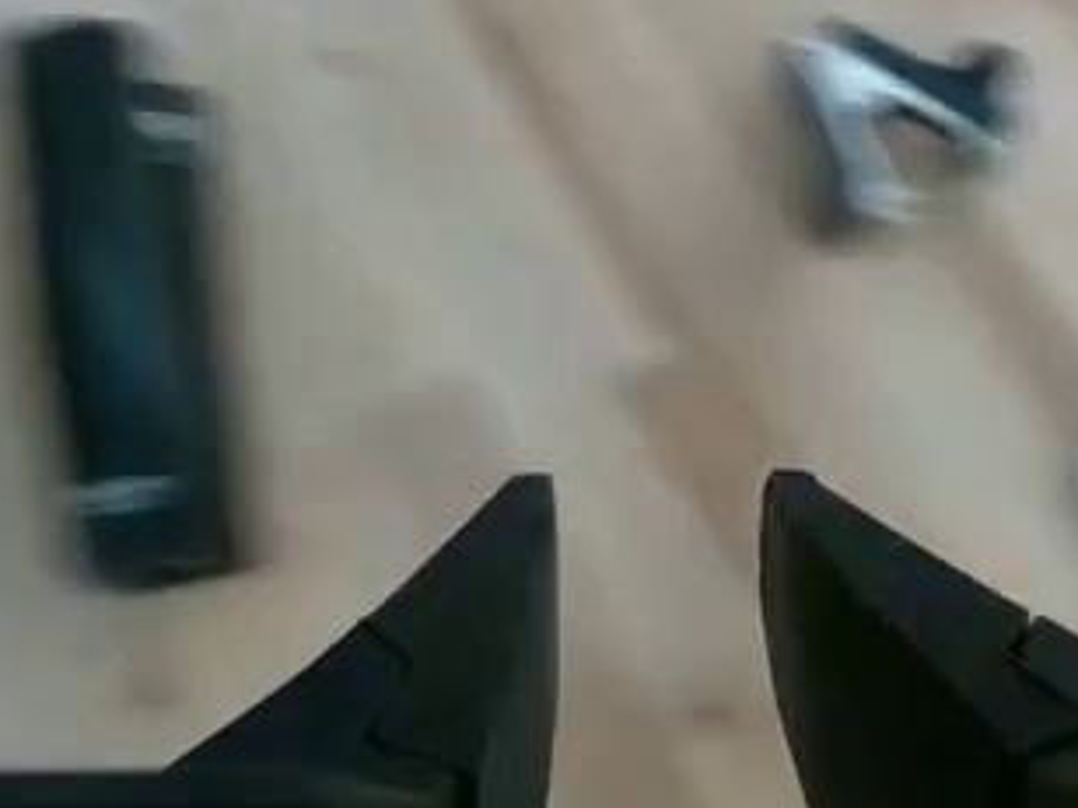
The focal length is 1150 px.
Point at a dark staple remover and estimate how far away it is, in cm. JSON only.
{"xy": [897, 99], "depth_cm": 26.9}
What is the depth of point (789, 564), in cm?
10.4
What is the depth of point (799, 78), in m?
0.281
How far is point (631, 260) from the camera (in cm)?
27.5
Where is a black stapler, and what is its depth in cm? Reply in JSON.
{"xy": [127, 295], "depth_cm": 22.7}
